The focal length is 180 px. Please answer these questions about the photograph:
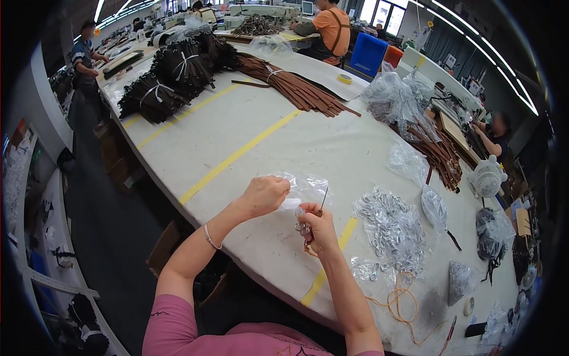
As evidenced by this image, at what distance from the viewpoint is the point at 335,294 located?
11.46 inches

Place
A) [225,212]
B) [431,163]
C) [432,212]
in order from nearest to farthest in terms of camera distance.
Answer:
[225,212]
[432,212]
[431,163]

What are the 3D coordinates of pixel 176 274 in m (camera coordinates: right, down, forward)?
(-0.179, 0.158, 0.240)

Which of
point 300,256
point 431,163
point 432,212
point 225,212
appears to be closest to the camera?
point 225,212

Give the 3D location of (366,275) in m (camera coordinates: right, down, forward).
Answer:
(0.213, 0.236, 0.376)

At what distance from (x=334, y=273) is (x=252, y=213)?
0.191 metres

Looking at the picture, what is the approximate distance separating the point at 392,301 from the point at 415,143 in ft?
2.241

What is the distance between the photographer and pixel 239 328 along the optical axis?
369 mm

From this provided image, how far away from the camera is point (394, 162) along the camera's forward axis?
57.4 centimetres

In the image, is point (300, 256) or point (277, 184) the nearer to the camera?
point (277, 184)

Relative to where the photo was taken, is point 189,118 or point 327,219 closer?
point 327,219

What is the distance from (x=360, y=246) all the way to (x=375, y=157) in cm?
33.9

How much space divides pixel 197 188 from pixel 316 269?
36.5cm

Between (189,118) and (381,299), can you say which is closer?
(381,299)

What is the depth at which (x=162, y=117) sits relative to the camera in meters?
0.559

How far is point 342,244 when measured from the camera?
42.7 cm

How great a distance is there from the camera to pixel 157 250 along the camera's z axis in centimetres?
54.0

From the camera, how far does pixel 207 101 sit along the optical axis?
0.677 m

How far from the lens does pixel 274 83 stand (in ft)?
2.485

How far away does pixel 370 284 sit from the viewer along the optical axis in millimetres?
363

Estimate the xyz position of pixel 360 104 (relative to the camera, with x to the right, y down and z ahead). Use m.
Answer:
(0.393, -0.382, 0.791)

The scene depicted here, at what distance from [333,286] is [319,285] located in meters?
0.071

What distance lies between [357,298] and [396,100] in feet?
2.592
